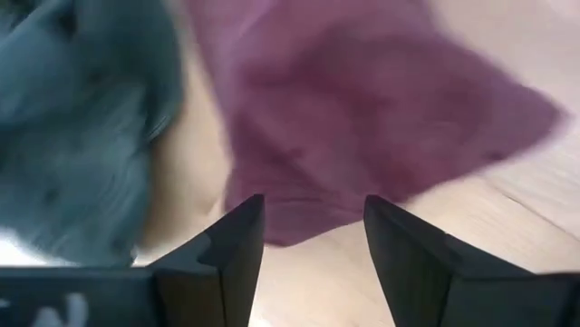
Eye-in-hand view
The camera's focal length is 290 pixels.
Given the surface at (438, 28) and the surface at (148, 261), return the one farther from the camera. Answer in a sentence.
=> Of the surface at (438, 28) and the surface at (148, 261), the more distant from the viewpoint is the surface at (148, 261).
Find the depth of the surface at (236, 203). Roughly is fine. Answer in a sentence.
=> Seen from the camera, the surface at (236, 203) lies at a depth of 9 inches.
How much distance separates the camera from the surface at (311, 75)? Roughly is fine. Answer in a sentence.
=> The camera sees the surface at (311, 75) at a depth of 8 inches.
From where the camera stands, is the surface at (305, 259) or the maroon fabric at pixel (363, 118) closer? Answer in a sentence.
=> In the depth comparison of the surface at (305, 259) and the maroon fabric at pixel (363, 118), the closer one is the maroon fabric at pixel (363, 118).
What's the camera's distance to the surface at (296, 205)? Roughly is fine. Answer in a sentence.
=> From the lens, the surface at (296, 205) is about 8 inches away.
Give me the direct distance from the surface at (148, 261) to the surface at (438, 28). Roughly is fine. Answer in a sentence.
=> The Euclidean distance from the surface at (148, 261) to the surface at (438, 28) measures 11 inches.
